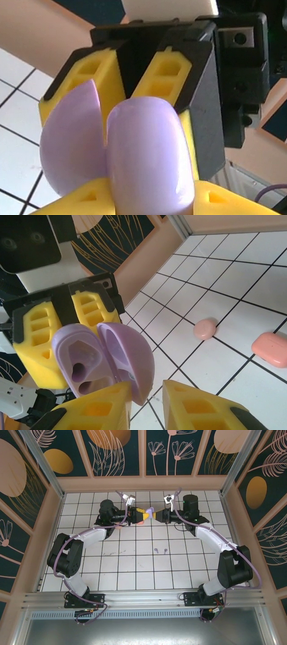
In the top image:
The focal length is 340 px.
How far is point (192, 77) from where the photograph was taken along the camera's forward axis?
12.9 cm

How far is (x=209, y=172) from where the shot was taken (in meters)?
0.142

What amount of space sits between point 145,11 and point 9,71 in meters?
0.471

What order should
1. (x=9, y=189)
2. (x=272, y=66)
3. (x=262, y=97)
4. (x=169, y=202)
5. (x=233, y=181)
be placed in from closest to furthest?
(x=169, y=202) < (x=262, y=97) < (x=272, y=66) < (x=9, y=189) < (x=233, y=181)

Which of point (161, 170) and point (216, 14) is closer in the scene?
point (161, 170)

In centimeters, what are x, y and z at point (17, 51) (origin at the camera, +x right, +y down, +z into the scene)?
(-26.6, -11.8, 70.2)

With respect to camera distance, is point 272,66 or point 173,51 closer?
point 173,51

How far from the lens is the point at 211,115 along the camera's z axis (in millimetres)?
140

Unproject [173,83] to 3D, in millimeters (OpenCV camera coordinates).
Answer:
(12, -10, 131)

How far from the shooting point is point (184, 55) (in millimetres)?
139

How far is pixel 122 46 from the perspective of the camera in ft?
0.528

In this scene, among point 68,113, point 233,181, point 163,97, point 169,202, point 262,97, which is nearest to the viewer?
point 169,202

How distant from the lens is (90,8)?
2.161 feet

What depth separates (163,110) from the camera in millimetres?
86

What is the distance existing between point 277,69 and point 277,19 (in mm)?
35

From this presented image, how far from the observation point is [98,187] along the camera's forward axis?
85mm

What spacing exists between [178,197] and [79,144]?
38 millimetres

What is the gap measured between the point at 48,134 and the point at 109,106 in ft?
0.162

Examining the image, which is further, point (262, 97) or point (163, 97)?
point (262, 97)

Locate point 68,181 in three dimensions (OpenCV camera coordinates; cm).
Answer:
(-2.3, 2.2, 10.4)

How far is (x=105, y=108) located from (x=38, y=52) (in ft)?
1.975

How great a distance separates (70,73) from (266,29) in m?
0.095

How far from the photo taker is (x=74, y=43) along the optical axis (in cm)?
69.2
